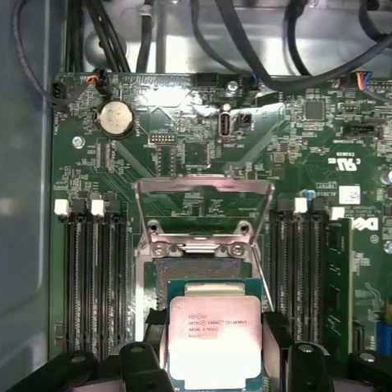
distant one of the cpu seen at (215, 347), the socket seen at (182, 265):
The socket.
the spot at (67, 234) depth (from camera):
195 millimetres.
more remote of the spot at (228, 25) and the spot at (51, 82):
The spot at (51, 82).
more remote of the spot at (171, 334) and the round coin battery seen at (117, 119):
The round coin battery seen at (117, 119).
closer: the spot at (304, 344) or the spot at (330, 227):
The spot at (304, 344).
